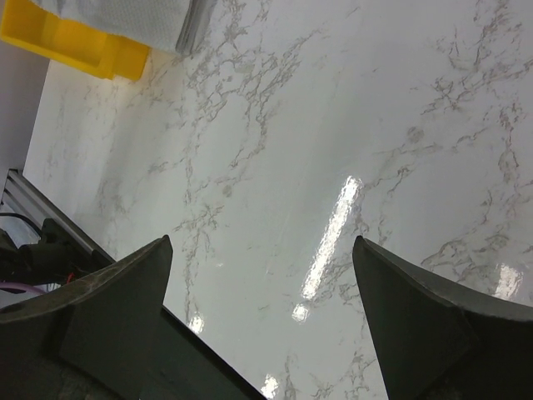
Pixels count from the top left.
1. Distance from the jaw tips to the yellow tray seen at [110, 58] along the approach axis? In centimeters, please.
31.1 cm
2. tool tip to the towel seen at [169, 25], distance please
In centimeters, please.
34.4 cm
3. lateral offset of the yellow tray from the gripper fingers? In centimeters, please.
Left 18.6 cm
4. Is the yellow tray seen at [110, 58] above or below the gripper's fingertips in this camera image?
Above
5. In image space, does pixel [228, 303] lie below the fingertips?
Yes
